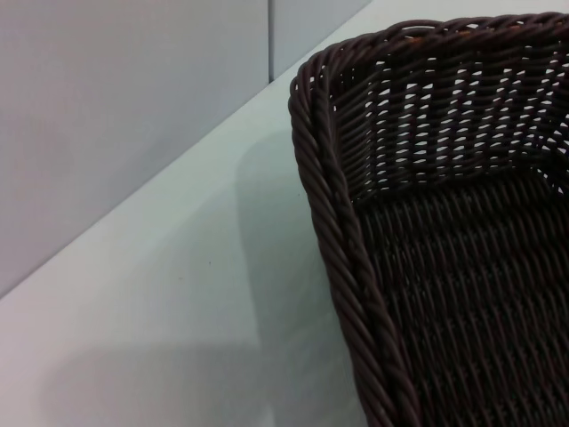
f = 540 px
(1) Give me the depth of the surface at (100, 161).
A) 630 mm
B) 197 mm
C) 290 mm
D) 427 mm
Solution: C)
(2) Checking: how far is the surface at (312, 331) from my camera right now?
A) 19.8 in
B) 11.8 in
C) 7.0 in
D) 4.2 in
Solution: B)
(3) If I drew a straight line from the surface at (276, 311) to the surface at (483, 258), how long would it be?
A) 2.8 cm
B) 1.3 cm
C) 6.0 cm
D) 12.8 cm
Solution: D)
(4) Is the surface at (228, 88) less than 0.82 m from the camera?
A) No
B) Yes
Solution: B)
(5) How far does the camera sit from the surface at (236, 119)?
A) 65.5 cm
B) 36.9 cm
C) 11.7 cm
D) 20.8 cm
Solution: B)
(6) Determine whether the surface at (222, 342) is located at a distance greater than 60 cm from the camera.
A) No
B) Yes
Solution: A)
